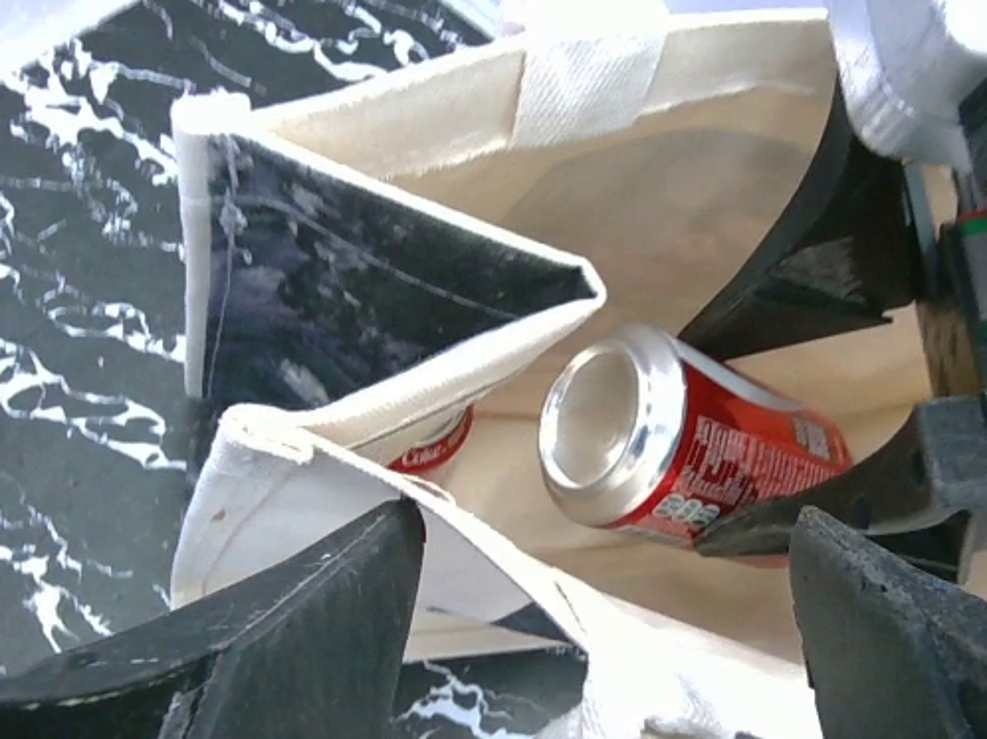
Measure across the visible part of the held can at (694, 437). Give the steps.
True size ≈ 5.9 cm
Edge pixels: (644, 533), (731, 368)
Size in the image = √((731 − 644)² + (533 − 368)²) = 187 px
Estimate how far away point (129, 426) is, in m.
0.377
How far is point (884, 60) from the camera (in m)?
0.113
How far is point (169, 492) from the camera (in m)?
0.373
